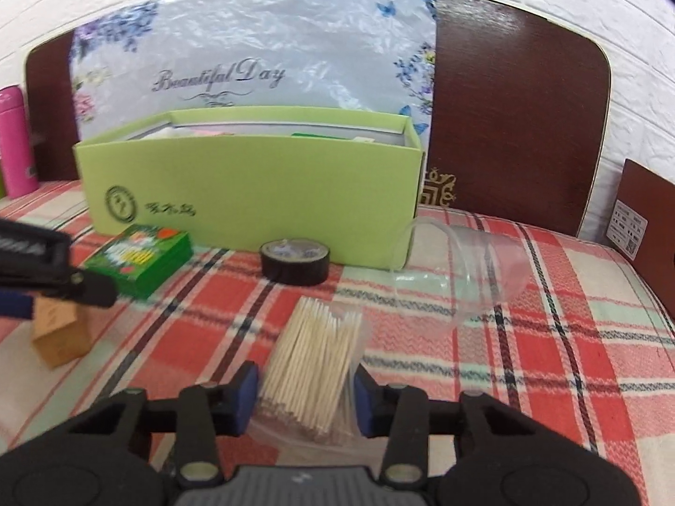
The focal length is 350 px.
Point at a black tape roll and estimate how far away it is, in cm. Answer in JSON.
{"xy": [288, 261], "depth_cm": 22.0}
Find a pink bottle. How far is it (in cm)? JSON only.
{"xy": [17, 159], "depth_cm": 40.6}
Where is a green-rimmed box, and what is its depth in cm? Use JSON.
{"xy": [257, 185], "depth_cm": 22.3}
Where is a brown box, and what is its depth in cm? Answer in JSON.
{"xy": [61, 337], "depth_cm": 15.6}
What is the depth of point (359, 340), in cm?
14.7
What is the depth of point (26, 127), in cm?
40.2
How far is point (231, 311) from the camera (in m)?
0.21
